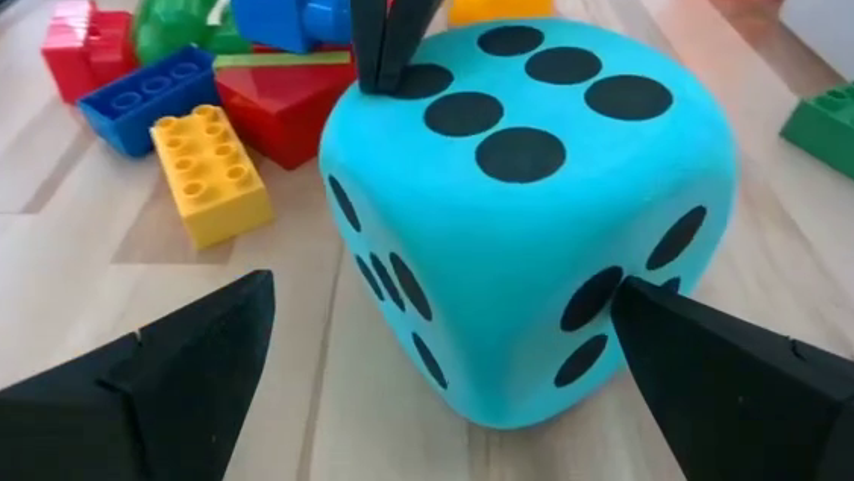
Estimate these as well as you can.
Should a gripper that must stay clear of the yellow brick at pixel (214, 182) avoid moving right from the die at pixel (528, 178), as seen by the camera?
Answer: no
Moving the center of a region of interest from the die at pixel (528, 178) over to the yellow brick at pixel (214, 182), is the horizontal move to the left or right?
Answer: left
After exchanging the positions of the yellow brick at pixel (214, 182) and the die at pixel (528, 178), would the camera see the die at pixel (528, 178) as the nearer of the two?
Answer: no
Would the camera flash's light be stronger by the time it reached the die at pixel (528, 178) than at the yellow brick at pixel (214, 182)?
Answer: yes
